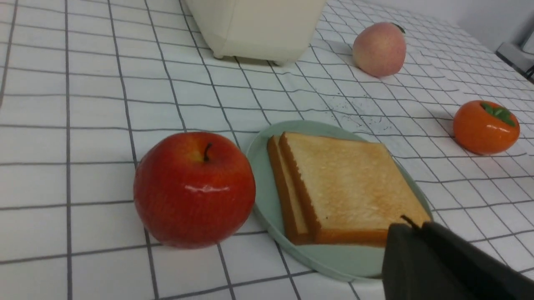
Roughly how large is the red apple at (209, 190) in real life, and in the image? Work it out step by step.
Physical size ≈ 7.6 cm
Edge pixels: (133, 190), (255, 190)
Size in pixels = 255 − 133 = 122 px
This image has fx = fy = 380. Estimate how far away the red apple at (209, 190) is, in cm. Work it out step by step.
Depth = focal length × physical size / size in pixels = 380 × 7.6 / 122 = 23.7 cm
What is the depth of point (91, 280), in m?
0.226
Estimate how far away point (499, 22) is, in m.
1.137
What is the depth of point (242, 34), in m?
0.431
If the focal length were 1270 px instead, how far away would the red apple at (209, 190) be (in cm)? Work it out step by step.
Depth = focal length × physical size / size in pixels = 1270 × 7.6 / 122 = 79.1 cm
